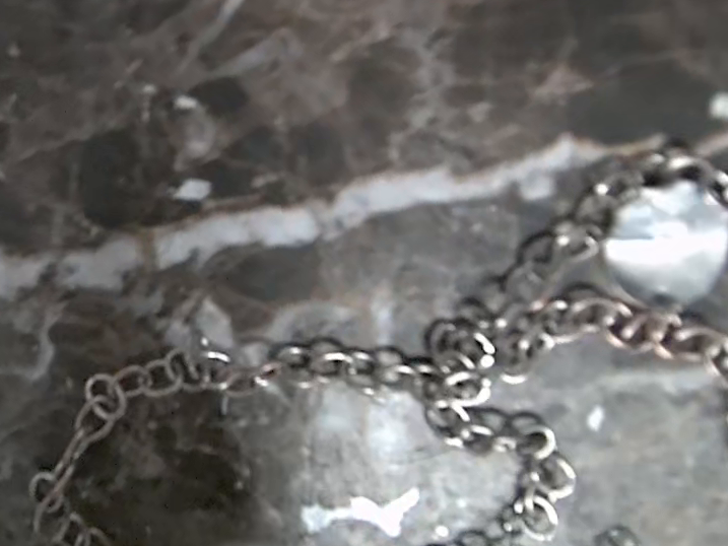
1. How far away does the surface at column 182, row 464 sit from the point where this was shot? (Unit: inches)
~4.1 in
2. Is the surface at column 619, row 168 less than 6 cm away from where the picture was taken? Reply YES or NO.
NO
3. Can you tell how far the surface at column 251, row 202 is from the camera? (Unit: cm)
~9.9 cm
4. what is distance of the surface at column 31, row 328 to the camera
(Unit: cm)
~9.4 cm
